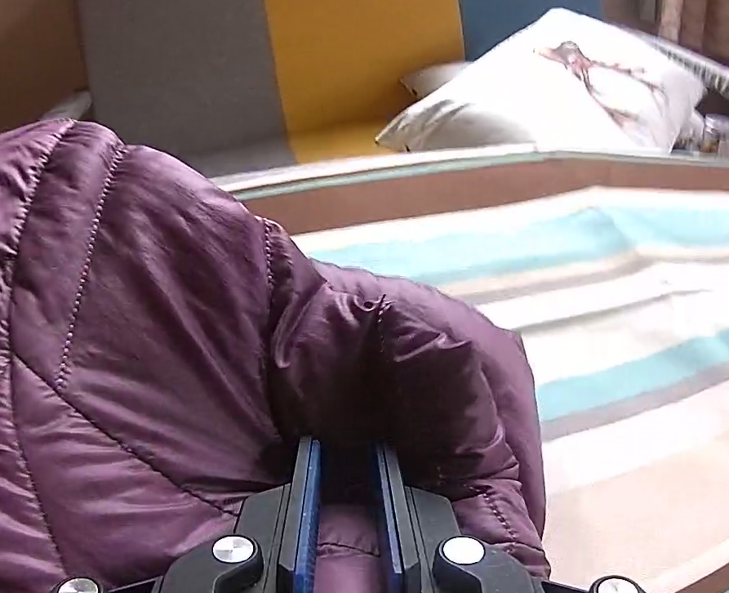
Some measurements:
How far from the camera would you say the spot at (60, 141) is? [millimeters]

That's 121 millimeters.

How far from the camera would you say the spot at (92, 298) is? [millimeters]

That's 104 millimeters.

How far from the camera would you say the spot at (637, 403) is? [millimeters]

That's 166 millimeters.

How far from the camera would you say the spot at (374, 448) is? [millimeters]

That's 106 millimeters.

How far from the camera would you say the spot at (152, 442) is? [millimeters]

That's 97 millimeters.

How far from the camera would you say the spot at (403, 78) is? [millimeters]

That's 923 millimeters.

